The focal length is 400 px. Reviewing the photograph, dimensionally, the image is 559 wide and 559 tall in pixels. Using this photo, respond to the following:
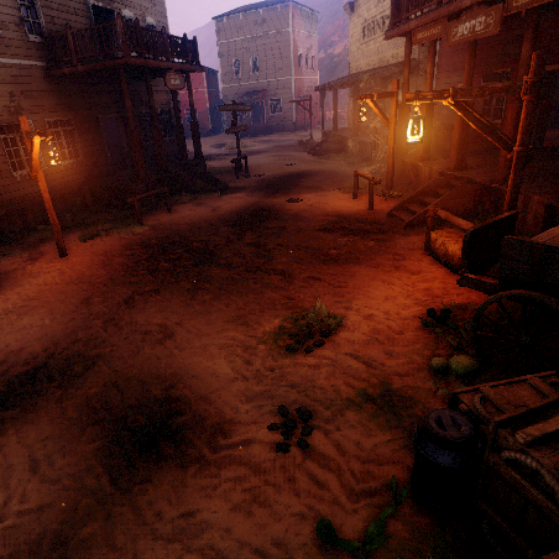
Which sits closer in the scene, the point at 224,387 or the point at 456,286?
the point at 224,387

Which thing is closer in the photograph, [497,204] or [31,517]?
[31,517]

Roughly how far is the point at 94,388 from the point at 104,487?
161cm

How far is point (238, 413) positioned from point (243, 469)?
0.76 metres

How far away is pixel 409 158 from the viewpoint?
13664mm

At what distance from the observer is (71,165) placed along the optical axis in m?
13.9

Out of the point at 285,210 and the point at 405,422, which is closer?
the point at 405,422

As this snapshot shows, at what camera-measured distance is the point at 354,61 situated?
2582 cm

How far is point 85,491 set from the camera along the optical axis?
3.55 meters

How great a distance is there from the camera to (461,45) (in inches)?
593

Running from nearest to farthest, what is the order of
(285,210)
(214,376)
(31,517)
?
(31,517), (214,376), (285,210)

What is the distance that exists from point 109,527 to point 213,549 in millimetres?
946

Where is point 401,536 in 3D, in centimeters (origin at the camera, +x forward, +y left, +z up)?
(317, -93, -201)

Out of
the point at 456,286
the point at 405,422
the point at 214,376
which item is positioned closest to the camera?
the point at 405,422

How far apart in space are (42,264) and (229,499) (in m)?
8.48

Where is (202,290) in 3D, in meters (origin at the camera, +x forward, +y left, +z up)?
(7.54, 1.52, -0.21)

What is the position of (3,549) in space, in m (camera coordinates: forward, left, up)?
(3.03, 2.29, -2.24)

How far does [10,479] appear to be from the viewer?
12.1 feet

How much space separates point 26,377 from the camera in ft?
17.0

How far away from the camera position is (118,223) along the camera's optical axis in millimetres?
12197

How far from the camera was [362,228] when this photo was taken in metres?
10.4

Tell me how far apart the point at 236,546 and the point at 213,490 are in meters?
0.57

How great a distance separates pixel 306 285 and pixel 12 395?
4960 mm
